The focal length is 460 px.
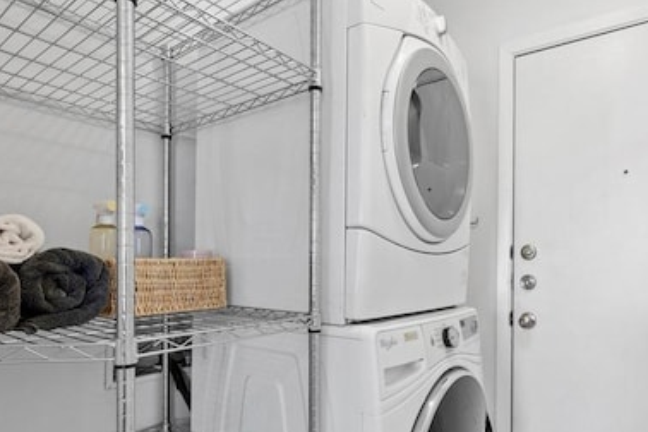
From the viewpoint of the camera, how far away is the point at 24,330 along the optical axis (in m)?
0.83

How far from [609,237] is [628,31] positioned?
0.76m

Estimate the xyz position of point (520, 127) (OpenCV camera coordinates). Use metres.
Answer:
(0.84, -0.36, 1.92)

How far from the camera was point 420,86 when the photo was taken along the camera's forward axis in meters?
1.28

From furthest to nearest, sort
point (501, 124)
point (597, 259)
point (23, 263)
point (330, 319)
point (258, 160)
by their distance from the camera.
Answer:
1. point (501, 124)
2. point (597, 259)
3. point (258, 160)
4. point (330, 319)
5. point (23, 263)

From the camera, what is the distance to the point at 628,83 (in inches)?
65.8

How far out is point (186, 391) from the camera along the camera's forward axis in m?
1.48

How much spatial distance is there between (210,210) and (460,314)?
83 cm

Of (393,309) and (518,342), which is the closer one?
(393,309)

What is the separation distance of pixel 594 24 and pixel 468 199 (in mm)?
921

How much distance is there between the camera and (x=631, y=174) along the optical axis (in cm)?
162

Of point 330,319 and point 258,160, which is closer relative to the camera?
point 330,319

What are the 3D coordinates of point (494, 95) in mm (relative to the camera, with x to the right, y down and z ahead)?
(755, -517, 2021)

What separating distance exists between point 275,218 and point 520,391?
1318 millimetres

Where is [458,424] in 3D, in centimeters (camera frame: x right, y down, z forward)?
(40, 61, 125)

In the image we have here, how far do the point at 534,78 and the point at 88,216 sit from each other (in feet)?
5.67

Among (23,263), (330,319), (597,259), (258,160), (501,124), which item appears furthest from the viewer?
(501,124)

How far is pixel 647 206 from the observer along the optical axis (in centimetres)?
157

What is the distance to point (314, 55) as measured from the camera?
1149 mm

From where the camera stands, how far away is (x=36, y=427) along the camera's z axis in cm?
121

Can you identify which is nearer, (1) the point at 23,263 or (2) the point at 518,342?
(1) the point at 23,263

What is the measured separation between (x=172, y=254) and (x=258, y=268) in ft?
1.39

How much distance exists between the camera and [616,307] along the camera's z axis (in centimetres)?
160
